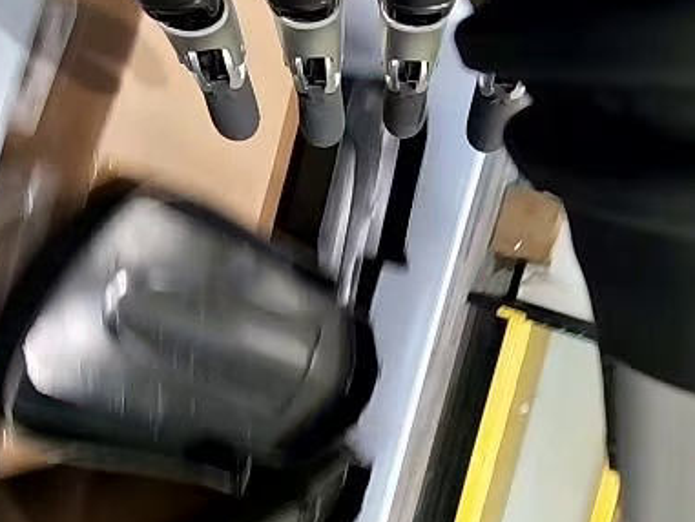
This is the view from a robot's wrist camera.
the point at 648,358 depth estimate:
0.062 metres
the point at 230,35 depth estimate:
0.133 metres
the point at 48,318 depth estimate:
0.237 metres
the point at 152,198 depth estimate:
0.265 metres
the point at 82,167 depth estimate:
0.246 metres
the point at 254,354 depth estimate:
0.330 metres
